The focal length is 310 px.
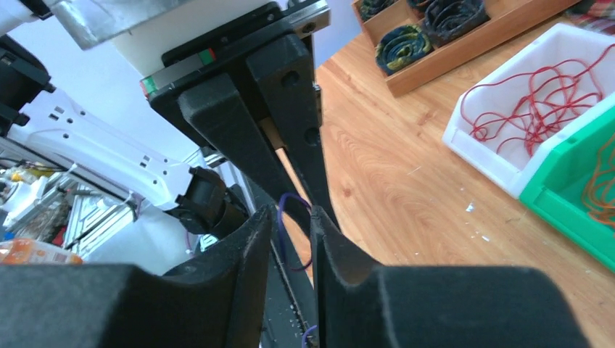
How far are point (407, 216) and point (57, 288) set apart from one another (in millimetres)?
422

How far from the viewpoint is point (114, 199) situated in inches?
29.41

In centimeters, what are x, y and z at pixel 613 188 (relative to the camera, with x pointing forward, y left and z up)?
(31.5, -31.5, -1.7)

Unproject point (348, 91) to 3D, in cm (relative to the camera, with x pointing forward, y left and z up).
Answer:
(62.2, -8.7, 16.1)

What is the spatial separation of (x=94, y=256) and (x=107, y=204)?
0.553 ft

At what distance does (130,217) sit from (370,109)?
0.638 metres

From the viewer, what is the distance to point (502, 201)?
366 mm

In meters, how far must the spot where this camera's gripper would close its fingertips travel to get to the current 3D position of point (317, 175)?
0.022

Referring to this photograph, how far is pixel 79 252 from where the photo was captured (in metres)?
0.820

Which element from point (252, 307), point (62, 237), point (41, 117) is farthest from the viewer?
point (62, 237)

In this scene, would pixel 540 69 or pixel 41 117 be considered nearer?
pixel 41 117

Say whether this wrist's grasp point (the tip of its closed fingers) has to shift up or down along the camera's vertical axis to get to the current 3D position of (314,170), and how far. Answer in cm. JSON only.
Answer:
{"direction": "up", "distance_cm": 2.1}

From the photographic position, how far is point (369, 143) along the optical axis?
0.520m

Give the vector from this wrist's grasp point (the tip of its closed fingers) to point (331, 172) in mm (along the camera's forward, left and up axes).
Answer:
(380, -52, 20)

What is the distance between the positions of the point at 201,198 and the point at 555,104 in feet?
1.574

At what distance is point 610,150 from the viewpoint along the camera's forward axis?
307 millimetres

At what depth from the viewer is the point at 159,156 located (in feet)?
1.397

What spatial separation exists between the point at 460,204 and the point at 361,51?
0.418 meters

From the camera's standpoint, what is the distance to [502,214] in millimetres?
359

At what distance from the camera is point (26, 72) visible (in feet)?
1.083

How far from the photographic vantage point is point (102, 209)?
2.900ft

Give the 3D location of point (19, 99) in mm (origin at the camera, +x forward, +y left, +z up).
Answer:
(329, 304, 77)

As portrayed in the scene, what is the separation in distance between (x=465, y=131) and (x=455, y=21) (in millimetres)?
213

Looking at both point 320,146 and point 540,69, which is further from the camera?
point 540,69

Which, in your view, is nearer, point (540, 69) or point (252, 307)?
point (252, 307)

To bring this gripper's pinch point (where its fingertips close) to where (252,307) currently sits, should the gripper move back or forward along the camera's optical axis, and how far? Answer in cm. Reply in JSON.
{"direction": "back", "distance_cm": 5.0}

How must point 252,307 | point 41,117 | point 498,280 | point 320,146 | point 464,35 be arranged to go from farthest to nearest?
point 464,35 > point 41,117 > point 320,146 > point 252,307 > point 498,280
